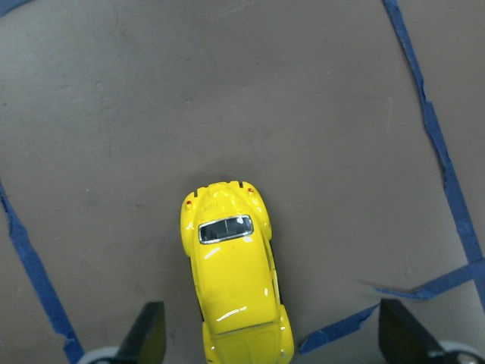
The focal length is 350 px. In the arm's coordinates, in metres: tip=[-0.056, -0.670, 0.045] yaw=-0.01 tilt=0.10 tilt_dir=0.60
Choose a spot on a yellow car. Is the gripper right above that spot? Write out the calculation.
Yellow car: at (224, 219)
Going straight down, the gripper lands at: (267, 302)
Offset right in the picture ≈ -0.019 m
Offset up in the picture ≈ 0.041 m
Picture right, in the arm's axes = (cos(yaw), sin(yaw)) = (cos(-0.01), sin(-0.01)) = (1.000, -0.010)
Picture up, in the arm's axes = (-sin(yaw), cos(yaw)) = (0.010, 1.000)
Move = offset right × picture right + offset up × picture up = -0.019 × (1.000, -0.010) + 0.041 × (0.010, 1.000) = (-0.019, 0.041) m
Target = tip + move = (-0.056, -0.670) + (-0.019, 0.041) = (-0.075, -0.629) m
Distance to move = √((-0.019)² + 0.041²) = 0.045 m
Lined up (within 0.02 m)? 0.045 ≥ 0.02, so no
